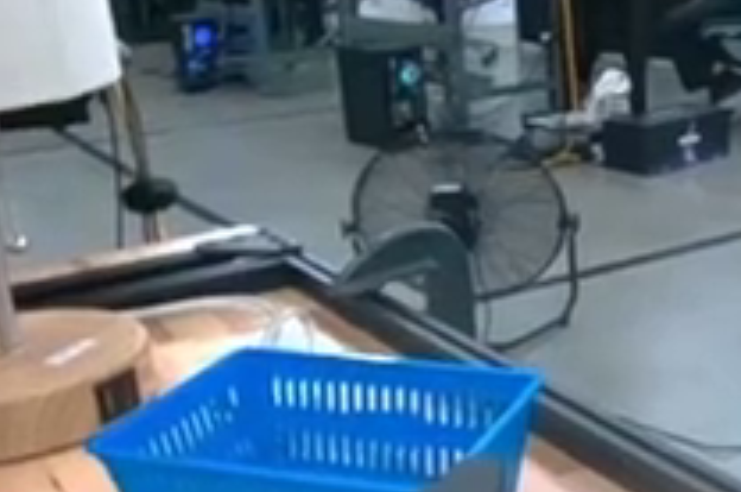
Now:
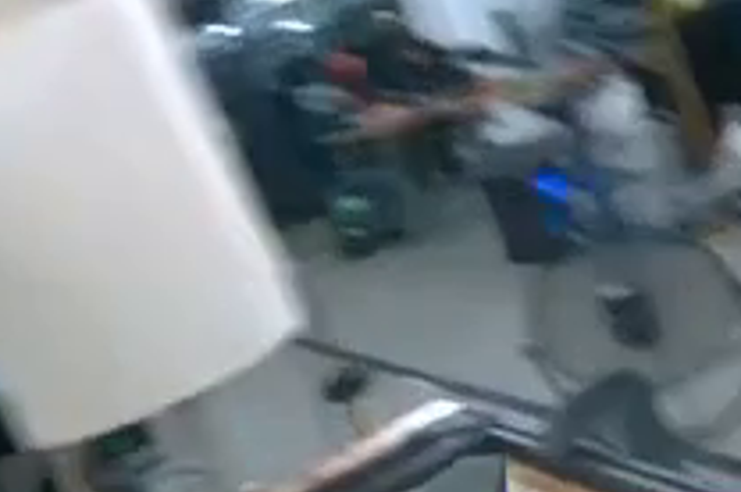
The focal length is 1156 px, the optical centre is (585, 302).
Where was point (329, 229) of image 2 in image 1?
[169, 55]
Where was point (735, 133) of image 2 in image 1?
[604, 75]
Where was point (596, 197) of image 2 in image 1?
[451, 99]
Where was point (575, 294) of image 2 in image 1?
[406, 182]
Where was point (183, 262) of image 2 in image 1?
out of view
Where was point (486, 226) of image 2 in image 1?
[330, 96]
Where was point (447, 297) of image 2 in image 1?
[273, 156]
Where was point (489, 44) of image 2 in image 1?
out of view
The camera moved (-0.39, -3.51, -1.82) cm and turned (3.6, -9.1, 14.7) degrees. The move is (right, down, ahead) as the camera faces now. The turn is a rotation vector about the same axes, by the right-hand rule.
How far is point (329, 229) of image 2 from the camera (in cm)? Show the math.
In image 1: (169, 55)
Lens distortion: small
With the camera's turn undone = (169, 55) rotated by (-3.6, 9.1, -14.7) degrees = (331, 223)
Parallax in y = 223 - 229 = -6 px, too small to triangulate
Depth ~ 550.5 cm
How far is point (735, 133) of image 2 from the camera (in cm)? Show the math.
In image 1: (604, 75)
Lens distortion: small
With the camera's turn undone = (604, 75) rotated by (-3.6, 9.1, -14.7) degrees = (737, 126)
Parallax in y = 126 - 133 = -7 px, too small to triangulate
Depth ~ 521.1 cm
